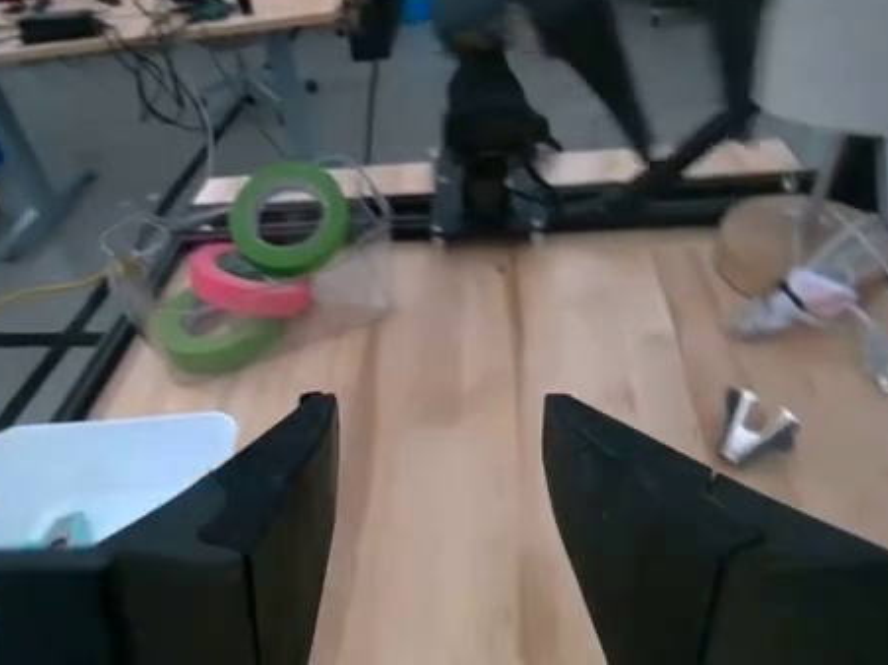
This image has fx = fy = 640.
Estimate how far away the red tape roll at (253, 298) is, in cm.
61.9
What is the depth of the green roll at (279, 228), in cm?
65.1
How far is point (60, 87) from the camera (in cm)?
410.4
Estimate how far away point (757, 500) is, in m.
0.068
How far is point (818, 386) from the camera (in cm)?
49.4
